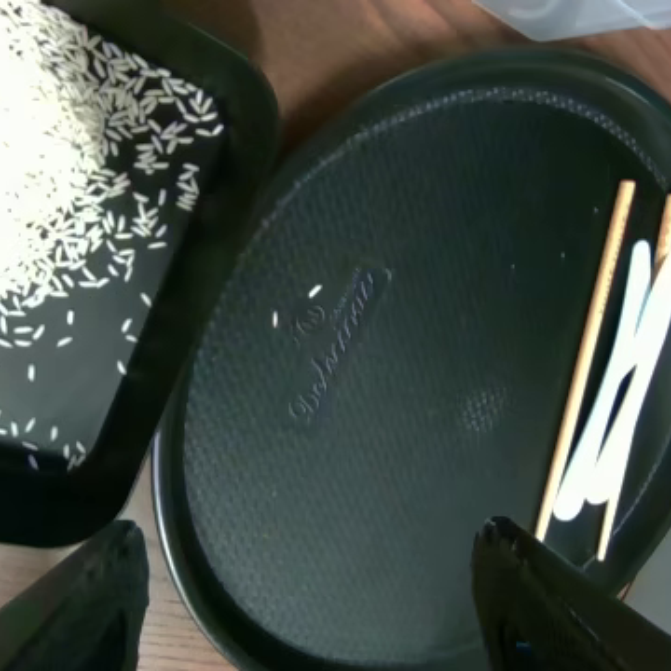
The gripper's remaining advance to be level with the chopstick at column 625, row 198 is 0.257 m.
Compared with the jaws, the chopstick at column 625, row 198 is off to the right.
